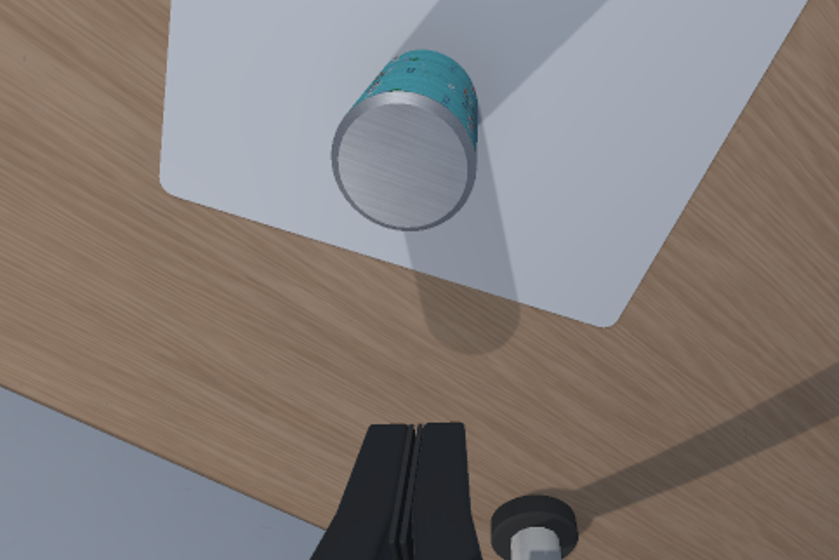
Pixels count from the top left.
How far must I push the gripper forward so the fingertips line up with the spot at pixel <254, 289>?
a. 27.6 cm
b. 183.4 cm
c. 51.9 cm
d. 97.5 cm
a
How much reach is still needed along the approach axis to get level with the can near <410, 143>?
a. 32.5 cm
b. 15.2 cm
b
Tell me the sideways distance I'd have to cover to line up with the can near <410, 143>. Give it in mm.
Left: 19 mm.
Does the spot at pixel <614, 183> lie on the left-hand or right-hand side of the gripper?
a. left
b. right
b
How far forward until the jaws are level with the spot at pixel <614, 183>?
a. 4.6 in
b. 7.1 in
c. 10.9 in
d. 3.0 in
c
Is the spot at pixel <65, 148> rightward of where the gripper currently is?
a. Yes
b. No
b
